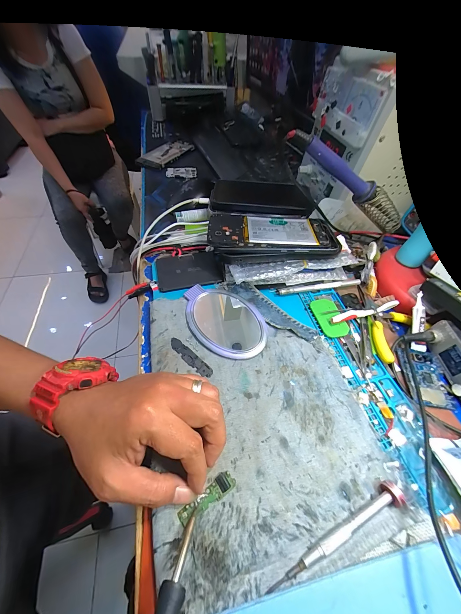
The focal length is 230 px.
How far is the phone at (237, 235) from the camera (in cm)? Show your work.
Opposite edges: (206, 237), (338, 240)
Physical span across the view ≈ 18.0 cm
Span in pixels = √((338 − 206)² + (240 − 237)²) = 132 px
Depth = focal length × physical span / span in pixels = 230 × 18.0 / 132 = 31.4 cm
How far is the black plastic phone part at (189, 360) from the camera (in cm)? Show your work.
Opposite edges: (171, 340), (211, 376)
Physical span across the view ≈ 6.0 cm
Span in pixels = √((211 − 171)² + (376 − 340)²) = 54 px
Depth = focal length × physical span / span in pixels = 230 × 6.0 / 54 = 25.6 cm
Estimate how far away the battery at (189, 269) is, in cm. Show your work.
Opposite edges: (156, 277), (224, 266)
Physical span across the view ≈ 10.0 cm
Span in pixels = √((224 − 156)² + (277 − 266)²) = 69 px
Depth = focal length × physical span / span in pixels = 230 × 10.0 / 69 = 33.3 cm
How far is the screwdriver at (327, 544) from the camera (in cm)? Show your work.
Opposite edges: (266, 591), (405, 497)
Physical span across the view ≈ 12.3 cm
Span in pixels = √((405 − 266)² + (591 − 497)²) = 168 px
Depth = focal length × physical span / span in pixels = 230 × 12.3 / 168 = 16.8 cm
